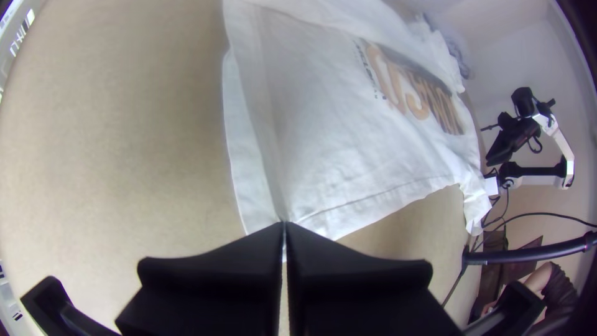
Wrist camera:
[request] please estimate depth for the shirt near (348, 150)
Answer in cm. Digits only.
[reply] 18
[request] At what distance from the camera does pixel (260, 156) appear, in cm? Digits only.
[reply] 14
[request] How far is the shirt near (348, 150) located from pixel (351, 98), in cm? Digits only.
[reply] 6
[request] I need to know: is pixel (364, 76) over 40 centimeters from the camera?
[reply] no
